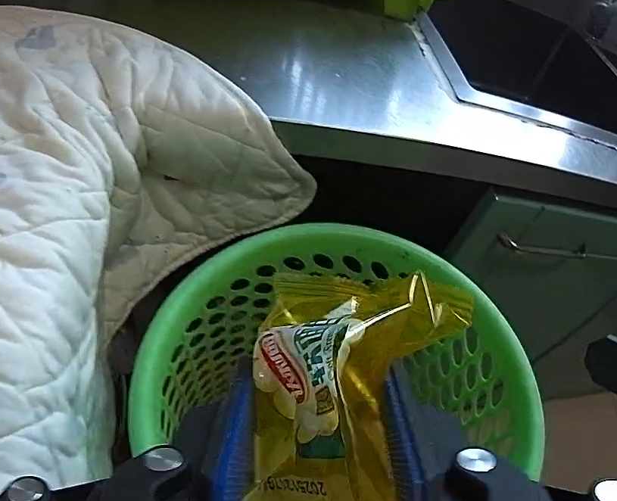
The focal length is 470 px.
Check whether the green waste basket near x=164, y=340 lies at a greater depth than the yellow snack wrapper near x=331, y=415. (yes/no)
=> yes
Give me the difference in range between the spot at x=444, y=144 and the spot at x=147, y=102, the first being farther.
=> 0.056m
How far back from the lens is the spot at x=581, y=352?
=> 0.756m
Estimate depth: the spot at x=165, y=67.
=> 0.305m
